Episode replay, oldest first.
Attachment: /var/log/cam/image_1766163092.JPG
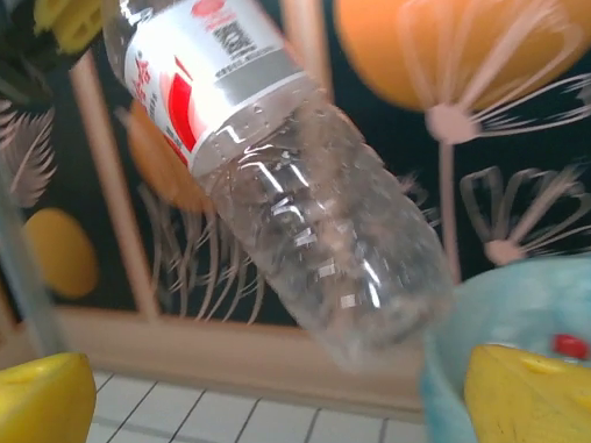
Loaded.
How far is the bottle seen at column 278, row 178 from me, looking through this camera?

Close to 165 mm.

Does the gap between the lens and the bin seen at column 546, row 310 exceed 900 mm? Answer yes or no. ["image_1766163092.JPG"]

No

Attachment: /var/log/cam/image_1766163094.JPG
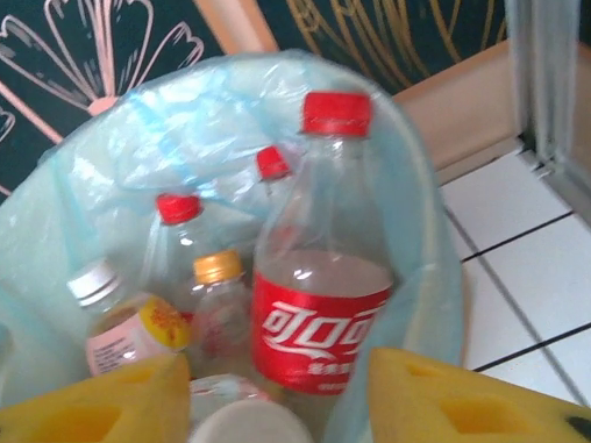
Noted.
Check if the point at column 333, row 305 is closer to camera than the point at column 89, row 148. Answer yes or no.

Yes

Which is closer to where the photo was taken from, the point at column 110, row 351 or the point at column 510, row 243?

The point at column 110, row 351.

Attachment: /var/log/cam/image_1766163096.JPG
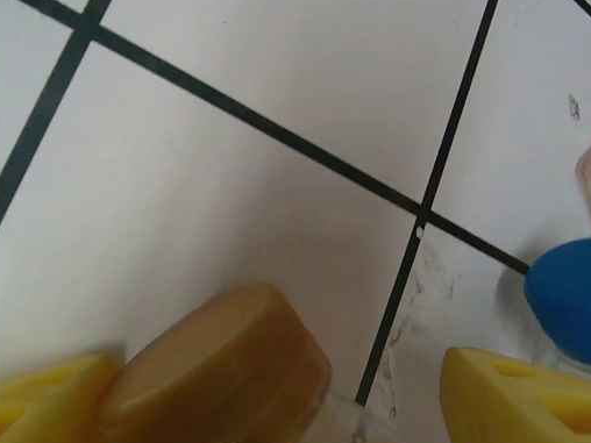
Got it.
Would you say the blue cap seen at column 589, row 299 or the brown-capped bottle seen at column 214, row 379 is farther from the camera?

I think the blue cap.

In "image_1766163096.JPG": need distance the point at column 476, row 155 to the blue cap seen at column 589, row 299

About 51 mm apart.

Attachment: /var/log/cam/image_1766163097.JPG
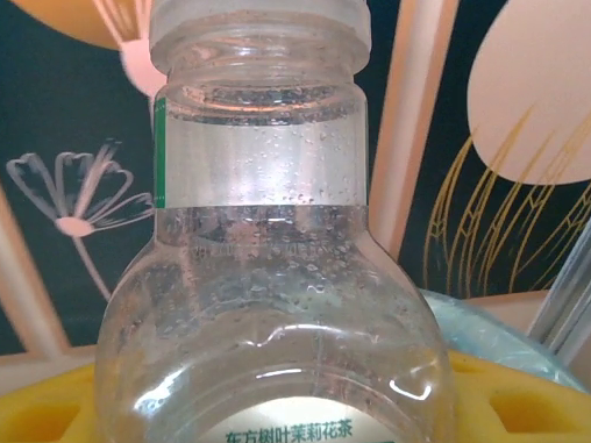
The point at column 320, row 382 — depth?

Its depth is about 64 mm.

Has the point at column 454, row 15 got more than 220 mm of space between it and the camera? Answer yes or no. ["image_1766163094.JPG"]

Yes

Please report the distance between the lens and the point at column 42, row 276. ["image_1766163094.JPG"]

Depth: 291 mm.

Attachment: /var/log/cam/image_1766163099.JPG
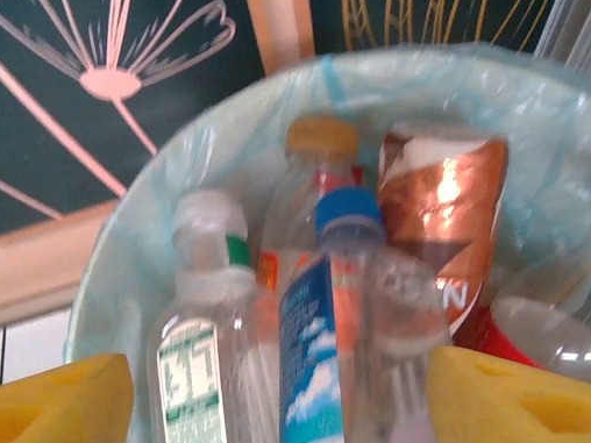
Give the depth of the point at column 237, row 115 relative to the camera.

Roughly 231 mm from the viewpoint.

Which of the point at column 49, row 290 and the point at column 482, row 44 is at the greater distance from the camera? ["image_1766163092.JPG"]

Probably the point at column 49, row 290.

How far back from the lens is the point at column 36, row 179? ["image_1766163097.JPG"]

348 mm.

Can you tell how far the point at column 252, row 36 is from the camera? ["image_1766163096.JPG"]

Looks like 109 mm.

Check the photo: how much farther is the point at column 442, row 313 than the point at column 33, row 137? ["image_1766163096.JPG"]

By about 54 mm.

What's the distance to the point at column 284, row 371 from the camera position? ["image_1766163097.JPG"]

Estimated at 64 mm.

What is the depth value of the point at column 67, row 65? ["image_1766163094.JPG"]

I'd estimate 369 mm.

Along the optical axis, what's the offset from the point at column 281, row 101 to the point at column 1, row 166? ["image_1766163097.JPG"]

by 252 mm

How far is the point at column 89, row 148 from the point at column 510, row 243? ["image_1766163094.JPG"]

Roughly 389 mm in a straight line.

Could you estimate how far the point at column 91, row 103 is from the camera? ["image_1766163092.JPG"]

About 671 mm from the camera.

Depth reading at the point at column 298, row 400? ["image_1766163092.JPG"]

730 mm or so.

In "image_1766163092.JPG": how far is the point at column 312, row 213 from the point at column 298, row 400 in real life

That's roughly 633 mm.

